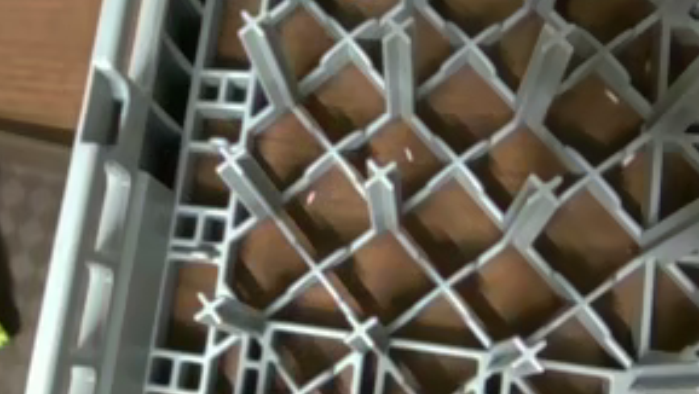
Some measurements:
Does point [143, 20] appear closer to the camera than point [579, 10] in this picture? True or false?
true
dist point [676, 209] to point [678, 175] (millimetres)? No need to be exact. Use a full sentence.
Between point [676, 209] and point [678, 175], the distance is 14 mm.
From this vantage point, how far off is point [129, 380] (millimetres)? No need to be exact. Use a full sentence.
Point [129, 380] is at a depth of 320 mm.
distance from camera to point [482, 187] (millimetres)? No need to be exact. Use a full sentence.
Looking through the camera, point [482, 187] is about 348 mm away.
